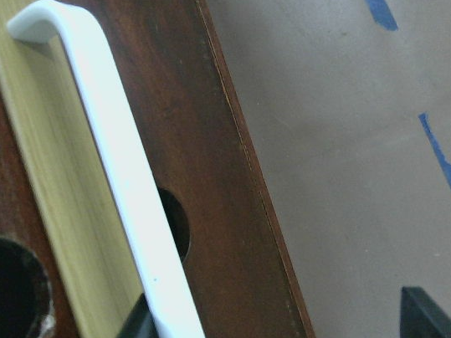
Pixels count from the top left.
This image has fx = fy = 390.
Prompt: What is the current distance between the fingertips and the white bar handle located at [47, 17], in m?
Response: about 0.140 m

